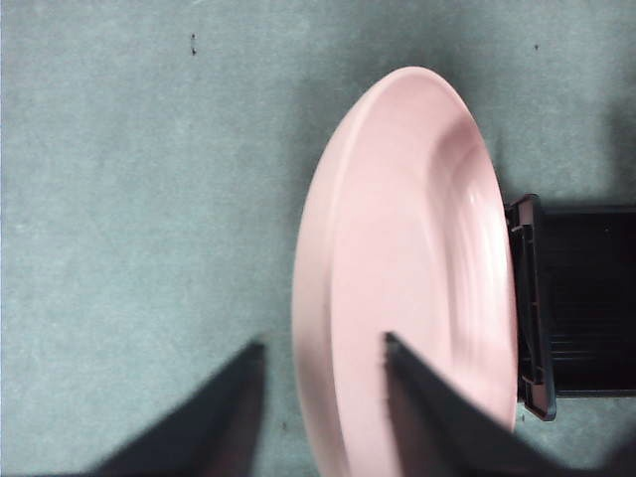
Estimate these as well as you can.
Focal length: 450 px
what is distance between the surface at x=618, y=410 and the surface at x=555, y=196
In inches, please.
5.4 inches.
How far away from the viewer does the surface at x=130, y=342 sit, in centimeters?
29.9 centimeters.
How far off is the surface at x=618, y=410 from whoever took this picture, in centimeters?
27.7 centimeters.
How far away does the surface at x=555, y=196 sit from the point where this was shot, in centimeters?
29.7 centimeters.
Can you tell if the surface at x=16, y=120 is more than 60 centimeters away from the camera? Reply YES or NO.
NO.
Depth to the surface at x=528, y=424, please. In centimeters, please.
28.0 centimeters.
